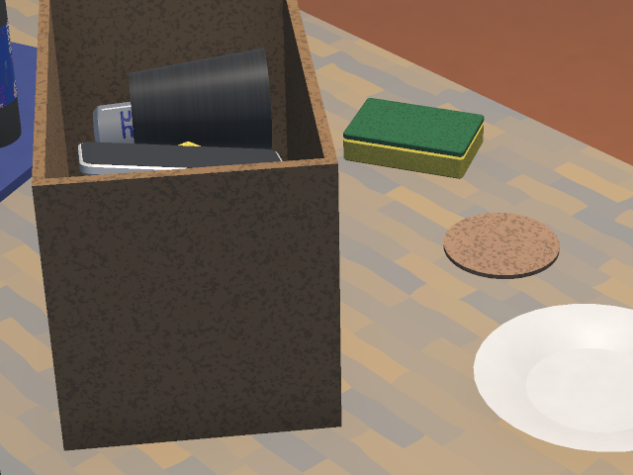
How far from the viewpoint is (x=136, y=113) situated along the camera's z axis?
129.4 cm

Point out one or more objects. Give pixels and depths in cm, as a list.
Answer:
- coaster (501, 245): 146.5 cm
- phone (162, 157): 124.5 cm

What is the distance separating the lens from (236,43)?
1423mm

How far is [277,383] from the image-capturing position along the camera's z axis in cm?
124.5

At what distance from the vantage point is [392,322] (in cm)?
138.2

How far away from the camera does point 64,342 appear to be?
3.955ft

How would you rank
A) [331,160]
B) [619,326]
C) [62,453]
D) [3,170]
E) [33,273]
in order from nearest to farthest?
[331,160] < [62,453] < [619,326] < [33,273] < [3,170]

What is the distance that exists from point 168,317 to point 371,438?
0.578ft

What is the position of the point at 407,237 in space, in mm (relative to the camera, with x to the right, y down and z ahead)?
(77, 0, 1487)

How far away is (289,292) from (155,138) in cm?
18.1

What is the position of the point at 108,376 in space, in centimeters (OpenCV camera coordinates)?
(-14.5, 9.7, 122.5)

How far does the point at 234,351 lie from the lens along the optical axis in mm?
1226

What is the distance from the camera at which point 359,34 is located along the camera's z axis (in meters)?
3.37

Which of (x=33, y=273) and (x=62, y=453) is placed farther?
(x=33, y=273)

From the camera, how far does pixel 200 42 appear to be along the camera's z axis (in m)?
1.42

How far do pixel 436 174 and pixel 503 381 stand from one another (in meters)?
0.32

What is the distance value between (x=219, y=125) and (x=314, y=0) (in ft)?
7.36

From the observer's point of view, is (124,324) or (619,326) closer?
(124,324)
